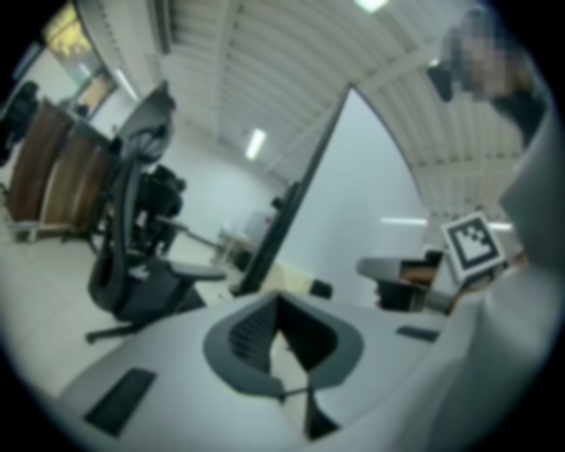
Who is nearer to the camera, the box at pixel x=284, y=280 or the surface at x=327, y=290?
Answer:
The box at pixel x=284, y=280
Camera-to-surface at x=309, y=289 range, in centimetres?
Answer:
33.0 cm
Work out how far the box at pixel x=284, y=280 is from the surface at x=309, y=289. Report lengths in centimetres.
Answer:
9.3 cm
